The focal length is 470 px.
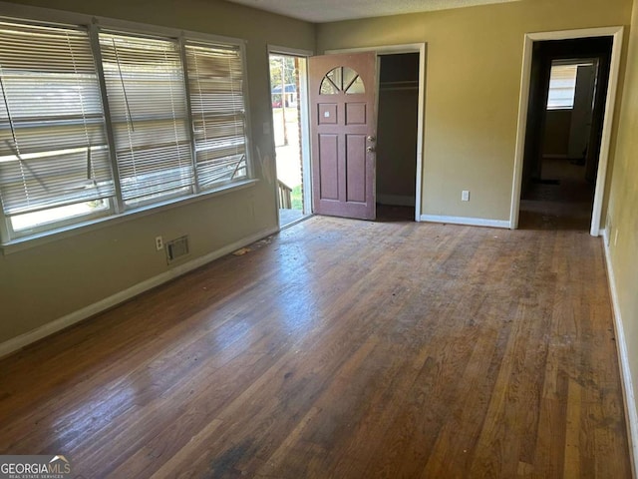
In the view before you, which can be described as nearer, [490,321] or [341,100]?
[490,321]

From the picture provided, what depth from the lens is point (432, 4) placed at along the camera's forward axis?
474cm

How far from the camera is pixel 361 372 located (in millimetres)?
2578

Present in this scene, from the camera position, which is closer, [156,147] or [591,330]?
[591,330]

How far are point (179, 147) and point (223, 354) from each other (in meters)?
2.02

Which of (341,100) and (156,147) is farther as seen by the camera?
(341,100)

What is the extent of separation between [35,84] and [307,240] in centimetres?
288

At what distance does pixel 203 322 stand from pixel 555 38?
4.29 m

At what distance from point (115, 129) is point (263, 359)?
6.64 ft

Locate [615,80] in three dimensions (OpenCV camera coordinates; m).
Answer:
(2.85, -1.53, 4.51)

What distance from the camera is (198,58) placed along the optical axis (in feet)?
13.4

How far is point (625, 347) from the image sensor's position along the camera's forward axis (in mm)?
2537

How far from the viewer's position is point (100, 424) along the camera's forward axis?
2229mm

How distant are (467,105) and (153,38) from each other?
10.8 ft

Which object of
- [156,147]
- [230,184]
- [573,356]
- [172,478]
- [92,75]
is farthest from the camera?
[230,184]

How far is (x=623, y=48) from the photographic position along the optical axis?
441cm

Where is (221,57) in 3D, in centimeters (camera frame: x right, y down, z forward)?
(-90, -169, 435)

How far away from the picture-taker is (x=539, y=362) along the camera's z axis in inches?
103

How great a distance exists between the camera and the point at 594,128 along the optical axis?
22.6 ft

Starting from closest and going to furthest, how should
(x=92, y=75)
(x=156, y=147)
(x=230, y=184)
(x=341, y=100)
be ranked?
(x=92, y=75)
(x=156, y=147)
(x=230, y=184)
(x=341, y=100)

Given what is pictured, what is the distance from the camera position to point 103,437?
7.03 ft

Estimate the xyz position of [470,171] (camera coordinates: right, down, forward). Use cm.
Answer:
(172, -78, 533)

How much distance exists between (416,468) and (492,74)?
4.33 metres
